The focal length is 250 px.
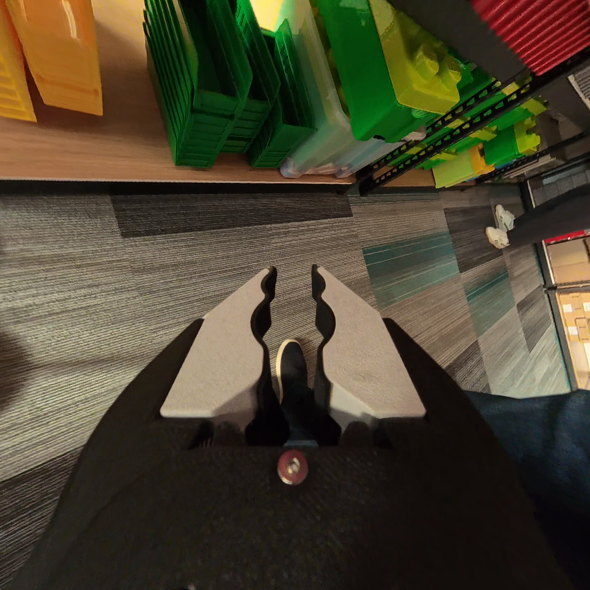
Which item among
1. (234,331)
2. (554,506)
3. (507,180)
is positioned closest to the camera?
(234,331)

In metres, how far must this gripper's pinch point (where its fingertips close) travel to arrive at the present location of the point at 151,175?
0.67

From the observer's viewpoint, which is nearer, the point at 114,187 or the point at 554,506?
the point at 554,506

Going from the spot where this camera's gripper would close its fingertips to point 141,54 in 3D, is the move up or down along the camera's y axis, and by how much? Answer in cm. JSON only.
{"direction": "up", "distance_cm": 61.8}

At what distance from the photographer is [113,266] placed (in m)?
0.64

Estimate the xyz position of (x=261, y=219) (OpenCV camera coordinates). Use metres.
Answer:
(-0.122, -0.273, 0.891)

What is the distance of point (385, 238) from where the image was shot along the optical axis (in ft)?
4.19

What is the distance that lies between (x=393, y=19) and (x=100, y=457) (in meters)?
0.68

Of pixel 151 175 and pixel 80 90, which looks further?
pixel 151 175

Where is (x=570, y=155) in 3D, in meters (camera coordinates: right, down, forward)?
(2.657, -1.345, 2.385)

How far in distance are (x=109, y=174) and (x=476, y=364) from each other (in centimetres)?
208.8

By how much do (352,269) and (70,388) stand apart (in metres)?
1.00

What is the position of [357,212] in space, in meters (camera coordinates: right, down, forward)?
(0.300, -0.398, 1.188)

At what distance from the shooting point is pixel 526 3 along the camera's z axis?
36.5 centimetres

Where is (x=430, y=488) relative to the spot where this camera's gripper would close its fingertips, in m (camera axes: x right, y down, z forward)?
(0.025, 0.051, -0.106)

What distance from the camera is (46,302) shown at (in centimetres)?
55.9

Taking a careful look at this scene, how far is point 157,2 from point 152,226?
17.94 inches

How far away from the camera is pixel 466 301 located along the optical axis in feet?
5.50

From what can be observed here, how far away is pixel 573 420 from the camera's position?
24.4 centimetres

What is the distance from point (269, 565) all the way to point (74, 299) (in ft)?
2.48

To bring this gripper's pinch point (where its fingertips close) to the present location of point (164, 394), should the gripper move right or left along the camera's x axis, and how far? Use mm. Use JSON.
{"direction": "left", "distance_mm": 36}

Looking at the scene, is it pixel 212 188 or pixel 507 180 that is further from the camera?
pixel 507 180

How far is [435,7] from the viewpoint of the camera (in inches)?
14.48

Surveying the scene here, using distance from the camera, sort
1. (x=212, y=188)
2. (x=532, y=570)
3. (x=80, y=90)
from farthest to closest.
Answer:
(x=212, y=188) → (x=80, y=90) → (x=532, y=570)

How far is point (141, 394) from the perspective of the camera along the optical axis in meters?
0.07

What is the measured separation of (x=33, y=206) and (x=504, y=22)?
0.97 metres

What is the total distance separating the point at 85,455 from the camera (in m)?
0.06
